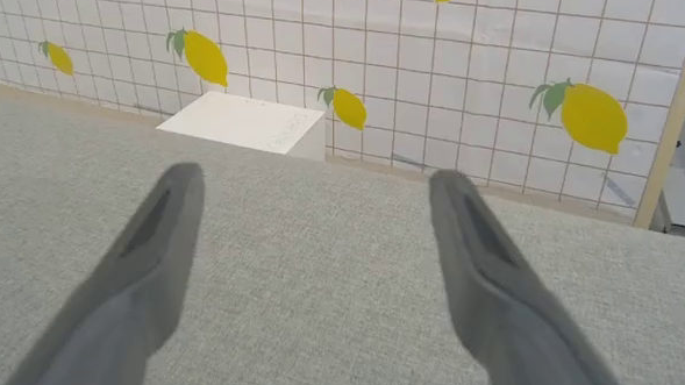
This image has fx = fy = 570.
From the camera's viewpoint, is the surface at (x=408, y=327) closer in than the surface at (x=463, y=151)?
A) No B) Yes
B)
What's the as-the-crow-flies distance from the surface at (x=408, y=327) to the surface at (x=515, y=93)?
A) 598 mm B) 370 mm
A)
is the surface at (x=554, y=272) closer than 430 mm to the camera
A) No B) Yes
B)
how about the surface at (x=272, y=18), is it farther than 600 mm from the camera
A) No B) Yes
B)
Of the surface at (x=515, y=93) and the surface at (x=255, y=320), which has the smaller depth?
A) the surface at (x=255, y=320) B) the surface at (x=515, y=93)
A)
how far is it the surface at (x=554, y=272) to the surface at (x=416, y=95)
A) 578 mm B) 968 mm
A)
I'd like the distance from the camera to the surface at (x=416, y=95).
A) 398 mm B) 192 mm C) 93 mm D) 824 mm
D)
How far is it from the surface at (x=272, y=18) over to the surface at (x=255, y=320)?
A) 685 mm B) 970 mm C) 484 mm
A)
